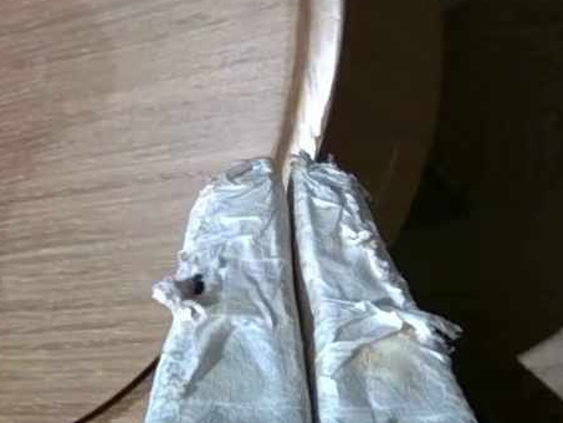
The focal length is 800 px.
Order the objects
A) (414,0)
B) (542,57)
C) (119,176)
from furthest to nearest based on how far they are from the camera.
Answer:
(542,57), (414,0), (119,176)

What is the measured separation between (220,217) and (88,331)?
211mm

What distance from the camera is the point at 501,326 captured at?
2.818 feet

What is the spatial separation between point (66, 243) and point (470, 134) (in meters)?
0.61

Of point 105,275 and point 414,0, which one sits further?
point 414,0

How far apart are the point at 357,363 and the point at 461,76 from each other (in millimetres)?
795

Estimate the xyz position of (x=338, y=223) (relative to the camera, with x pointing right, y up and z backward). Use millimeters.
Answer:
(7, -2, -106)

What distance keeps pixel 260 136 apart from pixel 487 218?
61.9 cm

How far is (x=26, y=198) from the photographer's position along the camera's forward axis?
31.5cm

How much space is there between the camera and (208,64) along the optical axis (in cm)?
28.0

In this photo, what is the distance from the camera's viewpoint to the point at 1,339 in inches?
12.74

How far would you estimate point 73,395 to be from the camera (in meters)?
0.31

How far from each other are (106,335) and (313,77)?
0.12 metres

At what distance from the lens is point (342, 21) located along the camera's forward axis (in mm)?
259

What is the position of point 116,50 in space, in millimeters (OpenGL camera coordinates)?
(-62, 60, -296)

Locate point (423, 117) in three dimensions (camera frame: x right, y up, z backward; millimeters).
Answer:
(64, 43, -378)

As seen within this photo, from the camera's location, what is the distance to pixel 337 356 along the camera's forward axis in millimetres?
86

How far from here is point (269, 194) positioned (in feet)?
0.37

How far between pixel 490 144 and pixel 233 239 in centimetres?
77.0

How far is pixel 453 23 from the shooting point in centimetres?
84.2

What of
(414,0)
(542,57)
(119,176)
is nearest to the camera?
(119,176)

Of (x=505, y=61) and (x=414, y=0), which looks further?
(x=505, y=61)

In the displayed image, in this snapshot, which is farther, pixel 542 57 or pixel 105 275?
pixel 542 57
